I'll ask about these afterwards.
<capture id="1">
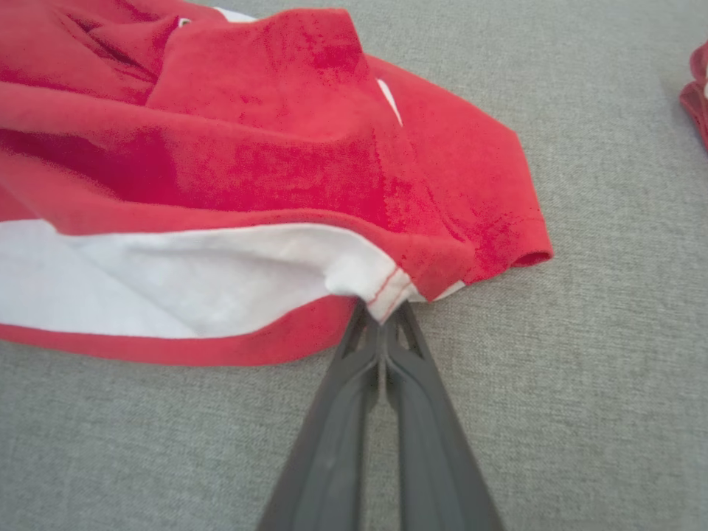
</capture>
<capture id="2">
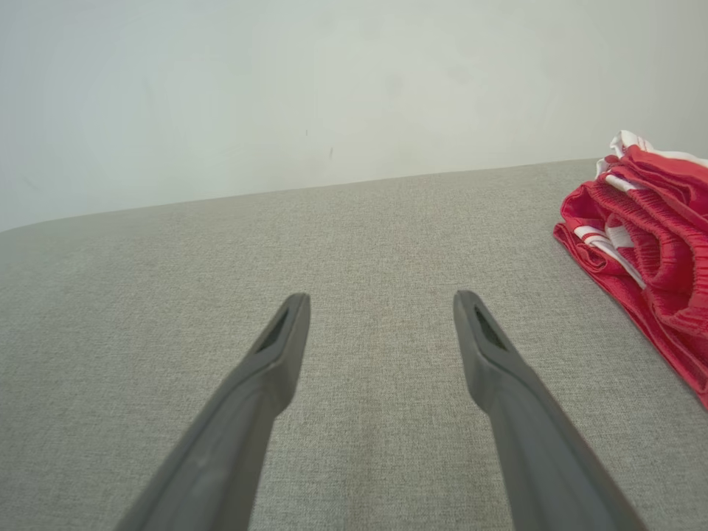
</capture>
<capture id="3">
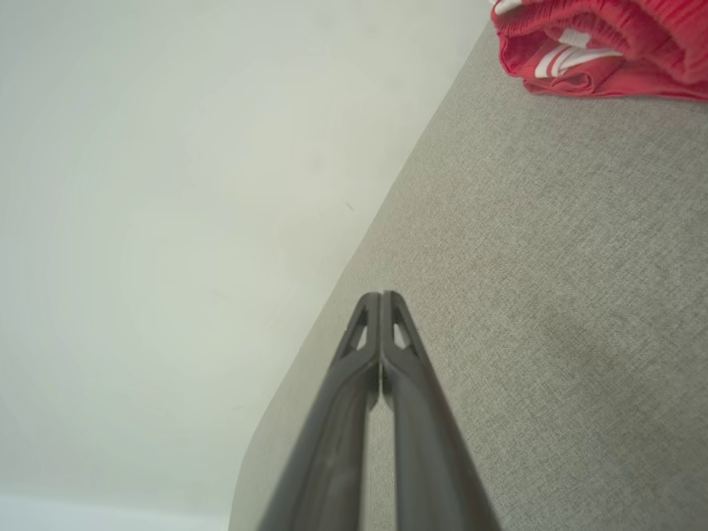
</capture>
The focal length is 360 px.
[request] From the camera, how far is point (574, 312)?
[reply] roughly 16.0 cm
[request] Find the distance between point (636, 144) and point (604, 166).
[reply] roughly 1.6 cm
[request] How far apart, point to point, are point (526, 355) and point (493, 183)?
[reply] roughly 13.3 cm
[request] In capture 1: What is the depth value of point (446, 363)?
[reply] roughly 11.8 cm
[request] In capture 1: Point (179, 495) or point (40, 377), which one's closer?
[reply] point (179, 495)
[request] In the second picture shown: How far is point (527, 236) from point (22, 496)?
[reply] roughly 36.9 cm
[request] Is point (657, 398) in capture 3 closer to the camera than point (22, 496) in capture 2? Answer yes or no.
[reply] yes
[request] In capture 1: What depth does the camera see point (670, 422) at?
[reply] roughly 10.2 cm
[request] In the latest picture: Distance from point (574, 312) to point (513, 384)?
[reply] roughly 4.9 cm
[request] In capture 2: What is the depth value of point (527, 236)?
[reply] roughly 28.6 cm
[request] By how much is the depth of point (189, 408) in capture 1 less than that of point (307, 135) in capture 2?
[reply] 50.2 cm
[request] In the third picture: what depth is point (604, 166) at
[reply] roughly 17.5 cm
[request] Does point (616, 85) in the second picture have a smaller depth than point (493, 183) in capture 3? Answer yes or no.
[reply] no
